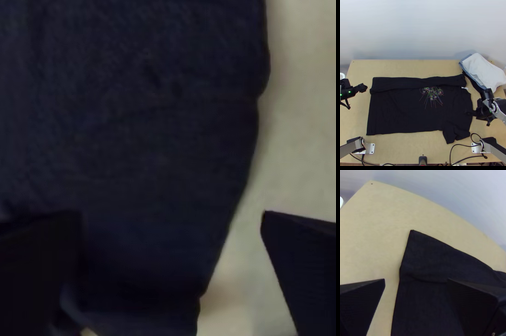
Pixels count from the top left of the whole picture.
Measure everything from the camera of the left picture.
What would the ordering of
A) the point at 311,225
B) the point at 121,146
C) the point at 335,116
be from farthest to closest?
1. the point at 121,146
2. the point at 335,116
3. the point at 311,225

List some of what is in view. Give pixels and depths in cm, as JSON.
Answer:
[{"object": "shirt", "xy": [131, 140], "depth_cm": 18.0}]

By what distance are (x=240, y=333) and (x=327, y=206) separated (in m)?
0.111

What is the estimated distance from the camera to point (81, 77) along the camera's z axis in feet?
0.579

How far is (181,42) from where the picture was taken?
0.523 feet

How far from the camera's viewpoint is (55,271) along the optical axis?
0.308ft

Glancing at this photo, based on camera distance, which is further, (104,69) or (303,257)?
(104,69)

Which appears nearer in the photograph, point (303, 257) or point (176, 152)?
point (303, 257)

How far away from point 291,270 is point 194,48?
0.395 feet

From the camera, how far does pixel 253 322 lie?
198 mm

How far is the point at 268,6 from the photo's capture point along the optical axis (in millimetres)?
145

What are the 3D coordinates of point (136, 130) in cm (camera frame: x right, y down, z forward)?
(-1.8, -2.1, 17.7)

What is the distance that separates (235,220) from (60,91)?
0.429 feet

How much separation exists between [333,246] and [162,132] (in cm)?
12.1

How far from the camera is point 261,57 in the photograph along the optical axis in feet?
0.501

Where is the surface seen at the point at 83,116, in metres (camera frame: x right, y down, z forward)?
(-0.051, -0.030, 0.183)

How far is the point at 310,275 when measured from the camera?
80mm

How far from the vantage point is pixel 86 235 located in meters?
0.204
